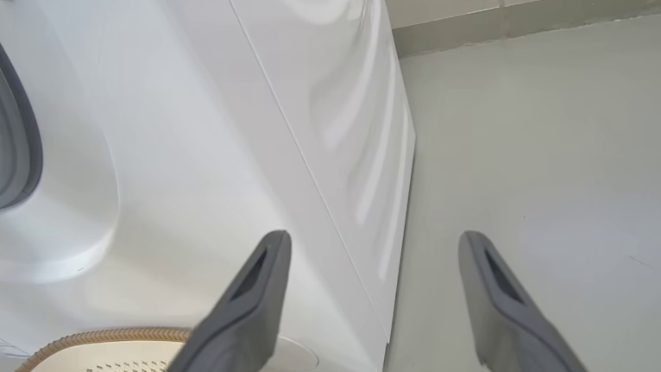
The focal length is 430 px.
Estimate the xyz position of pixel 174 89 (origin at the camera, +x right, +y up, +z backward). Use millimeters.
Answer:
(-76, 47, -212)

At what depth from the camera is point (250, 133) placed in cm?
23.8

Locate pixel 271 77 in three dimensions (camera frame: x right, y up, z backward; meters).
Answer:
(-0.036, 0.065, -0.258)

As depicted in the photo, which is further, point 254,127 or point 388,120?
point 388,120

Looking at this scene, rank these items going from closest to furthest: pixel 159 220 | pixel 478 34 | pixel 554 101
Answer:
pixel 159 220 < pixel 554 101 < pixel 478 34

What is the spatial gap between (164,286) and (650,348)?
0.445 m

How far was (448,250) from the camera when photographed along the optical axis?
0.537 meters

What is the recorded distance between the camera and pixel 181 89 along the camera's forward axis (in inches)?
8.31

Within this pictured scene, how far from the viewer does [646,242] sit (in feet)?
1.483

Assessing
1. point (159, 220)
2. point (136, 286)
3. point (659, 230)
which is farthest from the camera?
point (659, 230)

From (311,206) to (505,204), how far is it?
35.8 cm

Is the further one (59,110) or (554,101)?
(554,101)

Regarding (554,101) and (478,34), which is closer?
(554,101)

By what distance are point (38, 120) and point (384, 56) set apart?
382mm

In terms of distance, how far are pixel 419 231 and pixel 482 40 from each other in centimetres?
52.3

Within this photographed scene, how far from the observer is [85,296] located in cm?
41.2

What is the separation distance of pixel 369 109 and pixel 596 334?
324 millimetres

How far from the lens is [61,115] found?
10.57 inches

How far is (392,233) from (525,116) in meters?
0.346

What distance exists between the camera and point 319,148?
12.54 inches

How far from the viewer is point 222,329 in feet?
0.248

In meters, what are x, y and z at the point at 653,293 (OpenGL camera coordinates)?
(0.332, -0.111, -0.410)

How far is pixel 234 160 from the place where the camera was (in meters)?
0.238
